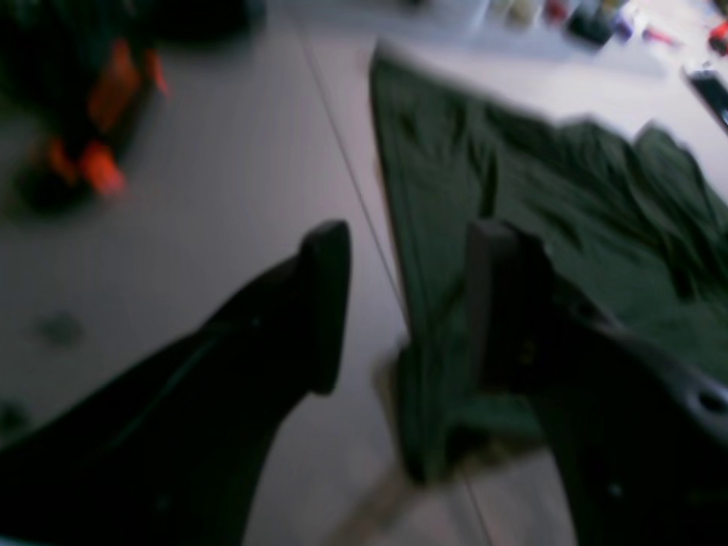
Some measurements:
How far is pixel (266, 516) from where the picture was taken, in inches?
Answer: 10.0 in.
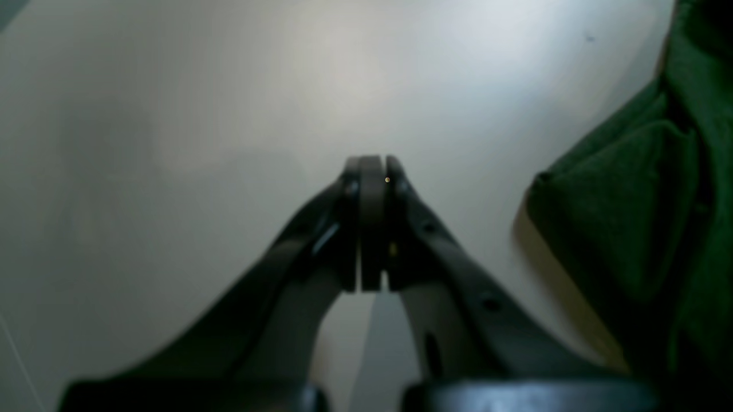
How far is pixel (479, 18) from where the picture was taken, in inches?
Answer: 7.3 in.
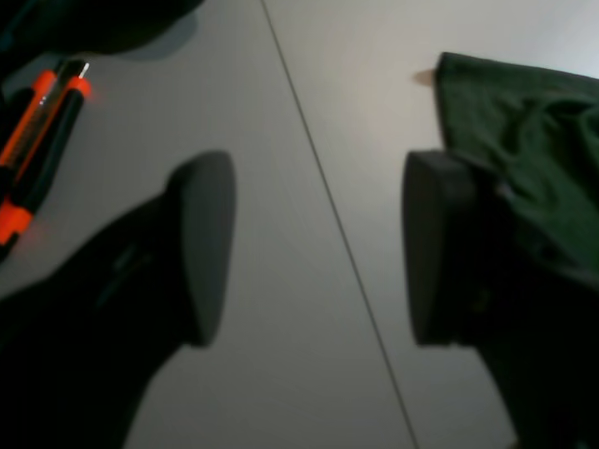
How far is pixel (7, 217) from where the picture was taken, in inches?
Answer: 11.8 in.
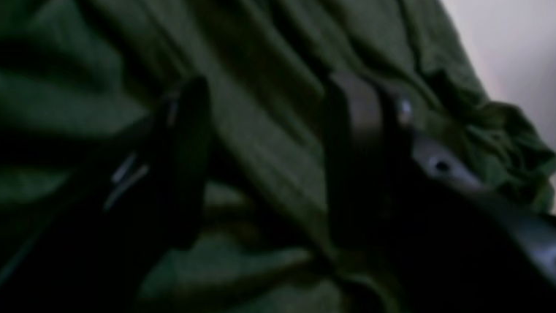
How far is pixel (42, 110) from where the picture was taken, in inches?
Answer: 5.0 in.
